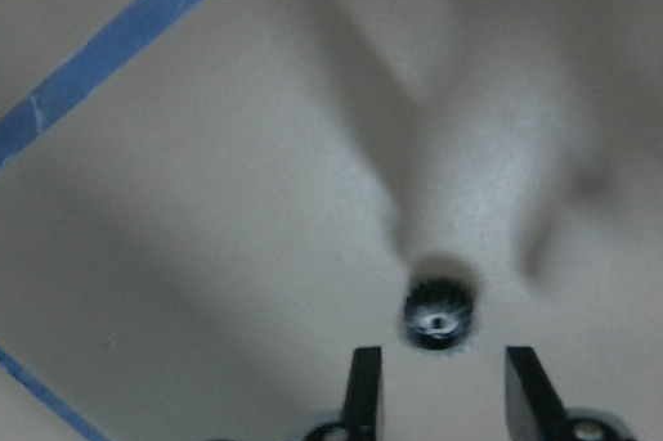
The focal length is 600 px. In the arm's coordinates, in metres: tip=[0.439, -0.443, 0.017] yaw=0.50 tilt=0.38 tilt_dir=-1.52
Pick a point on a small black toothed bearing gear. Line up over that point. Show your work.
Small black toothed bearing gear: at (438, 313)
Spot straight below the gripper: (452, 317)
Error right in the image ≈ -0.005 m
Error up in the image ≈ 0.002 m
Image right, in the arm's axes = (cos(yaw), sin(yaw)) = (cos(0.50), sin(0.50)) = (0.878, 0.479)
Image up, in the arm's axes = (-sin(yaw), cos(yaw)) = (-0.479, 0.878)
Move = error right · image right + error up · image up = -0.005 · (0.878, 0.479) + 0.002 · (-0.479, 0.878) = (-0.005, -0.001) m
New position = tip + move = (0.439, -0.443) + (-0.005, -0.001) = (0.434, -0.444) m
Length of the move = √((-0.005)² + (-0.001)²) = 0.005 m
Lined up before moving (within 0.02 m)? 0.005 < 0.02, so yes
